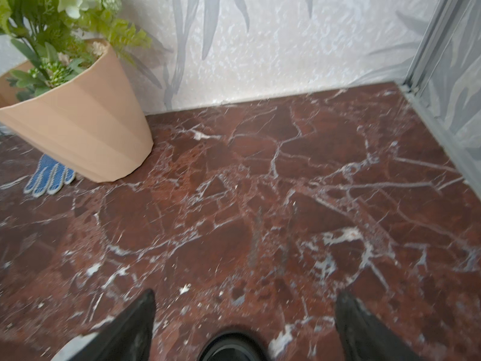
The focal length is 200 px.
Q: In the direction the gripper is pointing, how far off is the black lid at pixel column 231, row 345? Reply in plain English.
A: The approach depth from the fingertips to the black lid at pixel column 231, row 345 is about 0.06 m.
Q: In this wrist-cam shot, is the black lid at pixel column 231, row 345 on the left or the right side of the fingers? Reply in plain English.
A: In the photo, the black lid at pixel column 231, row 345 is found to the left of the gripper.
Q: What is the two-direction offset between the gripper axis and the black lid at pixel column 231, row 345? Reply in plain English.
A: The alignment correction needed for the black lid at pixel column 231, row 345 in the gripper frame is 0.01 m left and 0.16 m down.
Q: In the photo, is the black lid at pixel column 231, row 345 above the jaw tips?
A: No.
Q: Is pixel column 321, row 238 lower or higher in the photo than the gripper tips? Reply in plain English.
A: Pixel column 321, row 238 is higher in the photo.
